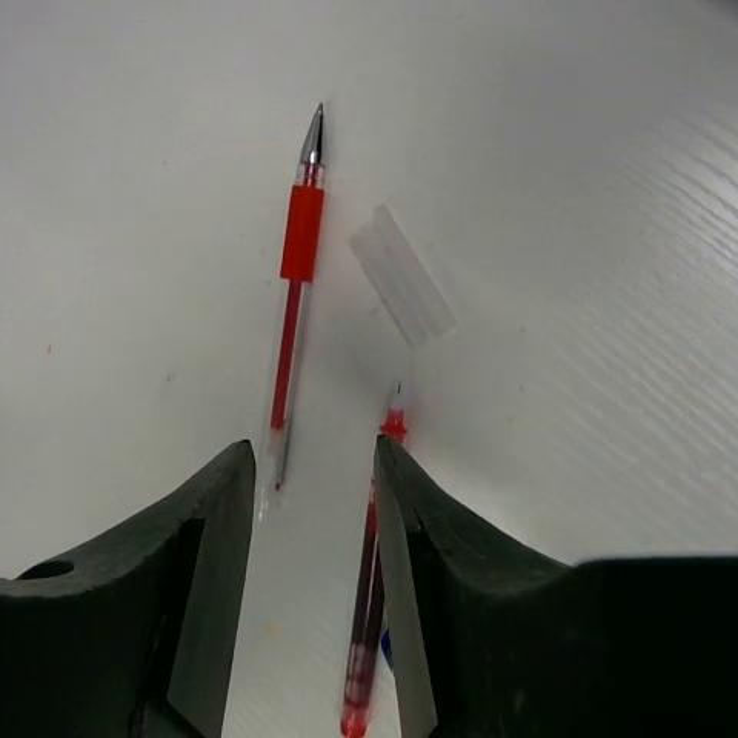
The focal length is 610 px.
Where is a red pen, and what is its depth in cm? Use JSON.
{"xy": [306, 192], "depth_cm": 18.5}
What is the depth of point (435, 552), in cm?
7.9
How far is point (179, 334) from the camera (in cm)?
21.7
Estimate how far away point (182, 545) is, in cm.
8.6
